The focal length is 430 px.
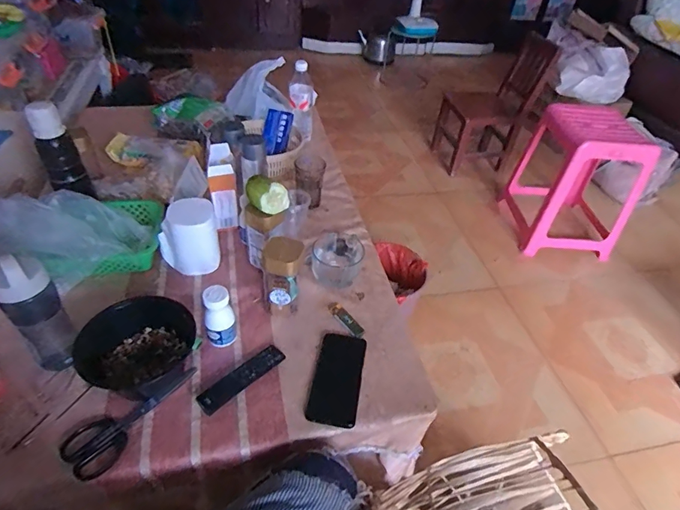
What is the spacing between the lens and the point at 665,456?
1.062 metres

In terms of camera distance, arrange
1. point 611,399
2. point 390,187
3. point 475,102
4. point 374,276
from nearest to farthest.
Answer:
1. point 374,276
2. point 611,399
3. point 390,187
4. point 475,102

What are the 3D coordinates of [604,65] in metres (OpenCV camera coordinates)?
(1.217, -0.875, 1.969)

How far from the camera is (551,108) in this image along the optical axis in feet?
5.313

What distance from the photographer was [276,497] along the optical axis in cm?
52.6

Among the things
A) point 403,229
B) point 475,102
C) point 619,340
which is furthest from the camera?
point 475,102

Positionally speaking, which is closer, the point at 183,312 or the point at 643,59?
the point at 183,312

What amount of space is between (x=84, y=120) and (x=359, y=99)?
1857 mm

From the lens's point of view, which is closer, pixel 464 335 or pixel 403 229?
pixel 464 335

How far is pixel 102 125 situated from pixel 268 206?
2.483ft

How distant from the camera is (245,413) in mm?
638

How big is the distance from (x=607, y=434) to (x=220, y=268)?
1064 millimetres

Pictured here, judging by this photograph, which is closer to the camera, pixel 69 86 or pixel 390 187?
pixel 69 86

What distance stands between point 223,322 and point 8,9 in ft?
4.212

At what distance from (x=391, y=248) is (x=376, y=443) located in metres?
0.671

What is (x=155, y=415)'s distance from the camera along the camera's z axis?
625 millimetres

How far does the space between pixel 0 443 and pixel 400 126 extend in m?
2.216

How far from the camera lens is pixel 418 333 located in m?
1.277

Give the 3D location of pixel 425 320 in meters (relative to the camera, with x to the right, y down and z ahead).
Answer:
(0.264, 0.202, 1.324)

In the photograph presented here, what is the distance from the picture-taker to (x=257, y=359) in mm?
692

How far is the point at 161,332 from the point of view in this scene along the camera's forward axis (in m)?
0.706

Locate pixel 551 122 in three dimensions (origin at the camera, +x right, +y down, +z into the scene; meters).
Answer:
(0.783, -0.489, 1.579)

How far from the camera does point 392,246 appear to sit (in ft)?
4.201
